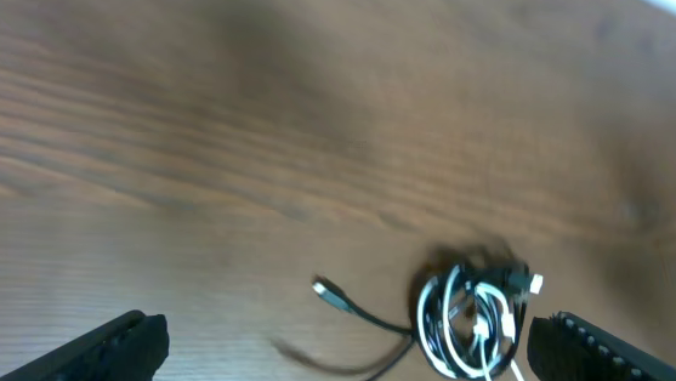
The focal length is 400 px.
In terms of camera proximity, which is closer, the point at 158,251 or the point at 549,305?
the point at 158,251

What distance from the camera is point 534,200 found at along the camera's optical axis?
0.388 m

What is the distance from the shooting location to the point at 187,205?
267mm

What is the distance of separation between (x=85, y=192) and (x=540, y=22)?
462mm

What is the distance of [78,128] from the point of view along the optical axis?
0.820 feet

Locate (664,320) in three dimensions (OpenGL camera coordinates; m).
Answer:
(0.380, -0.152, -0.439)

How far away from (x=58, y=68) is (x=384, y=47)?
0.240 metres

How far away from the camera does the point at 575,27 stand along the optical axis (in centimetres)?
45.2

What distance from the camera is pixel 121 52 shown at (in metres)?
0.266

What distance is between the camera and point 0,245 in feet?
0.745

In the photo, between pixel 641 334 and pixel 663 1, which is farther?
pixel 663 1

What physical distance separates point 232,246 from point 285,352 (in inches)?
3.28

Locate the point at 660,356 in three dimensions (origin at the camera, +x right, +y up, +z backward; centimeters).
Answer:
(36.7, -18.8, -42.8)

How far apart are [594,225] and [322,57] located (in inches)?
13.39

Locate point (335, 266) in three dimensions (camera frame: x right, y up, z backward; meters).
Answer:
(-0.002, -0.058, -0.300)

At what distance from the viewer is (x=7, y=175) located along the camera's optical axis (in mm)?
233

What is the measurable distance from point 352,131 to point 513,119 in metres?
0.182

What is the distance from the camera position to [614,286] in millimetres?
415

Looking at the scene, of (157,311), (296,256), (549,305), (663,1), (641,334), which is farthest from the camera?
(663,1)

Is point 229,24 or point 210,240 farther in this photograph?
point 229,24

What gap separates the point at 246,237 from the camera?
0.278 m

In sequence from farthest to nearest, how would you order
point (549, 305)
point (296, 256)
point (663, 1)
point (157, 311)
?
point (663, 1)
point (549, 305)
point (296, 256)
point (157, 311)

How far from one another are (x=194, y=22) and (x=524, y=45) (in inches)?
12.98
